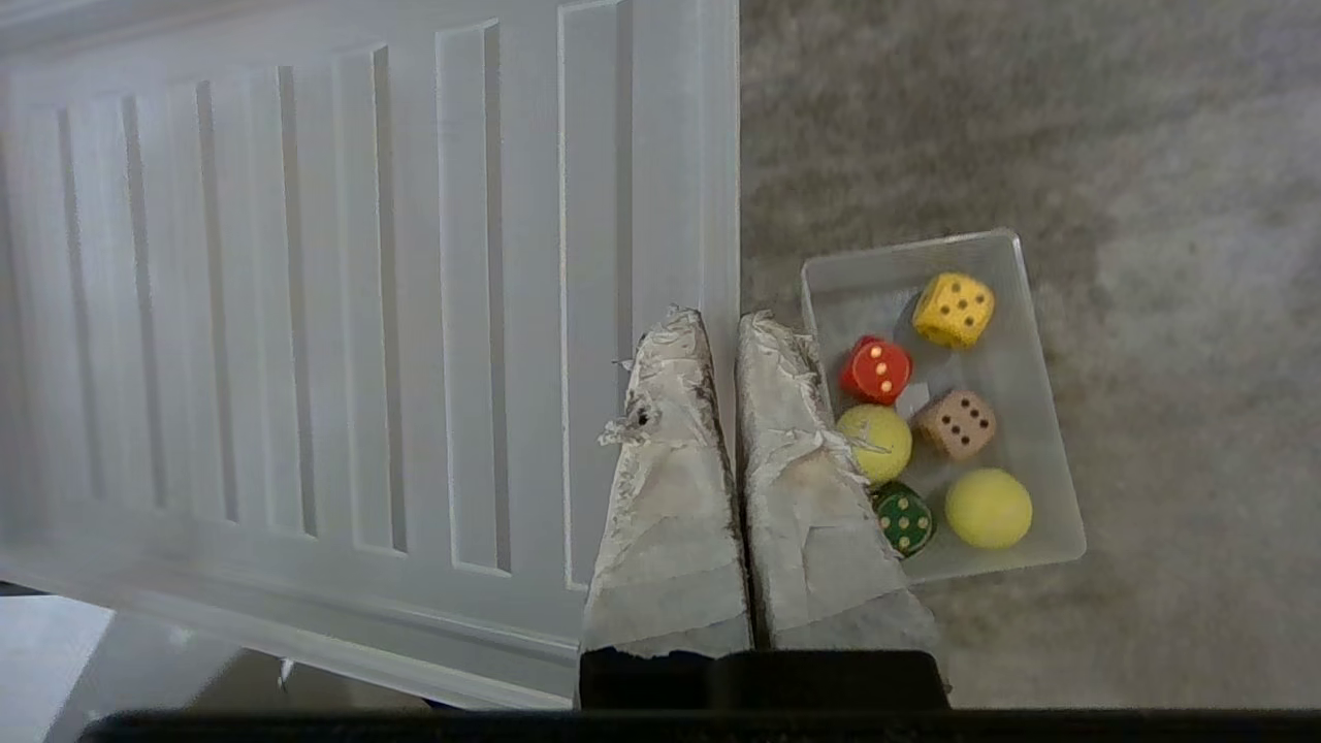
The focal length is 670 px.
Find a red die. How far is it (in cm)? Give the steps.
Position in the image: (876, 369)
Edge pixels: (846, 357), (905, 387)
Size in the image = sqrt((905 - 846)**2 + (387 - 357)**2) = 66 px
Physical size ~ 5.4 cm
Distance = focal length * physical size / size in the image = 670 * 5.4 / 66 = 54.8 cm
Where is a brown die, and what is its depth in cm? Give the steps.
Position in the image: (958, 425)
Edge pixels: (937, 400), (981, 448)
Size in the image = sqrt((981 - 937)**2 + (448 - 400)**2) = 65 px
Physical size ~ 5.2 cm
Distance = focal length * physical size / size in the image = 670 * 5.2 / 65 = 53.6 cm
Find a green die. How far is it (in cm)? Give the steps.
Position in the image: (905, 519)
Edge pixels: (887, 482), (921, 550)
Size in the image = sqrt((921 - 887)**2 + (550 - 482)**2) = 76 px
Physical size ~ 5.9 cm
Distance = focal length * physical size / size in the image = 670 * 5.9 / 76 = 52.0 cm
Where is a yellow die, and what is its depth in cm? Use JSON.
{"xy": [953, 310], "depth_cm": 56.1}
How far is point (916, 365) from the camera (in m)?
0.607
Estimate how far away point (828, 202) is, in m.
0.637
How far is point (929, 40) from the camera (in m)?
0.653
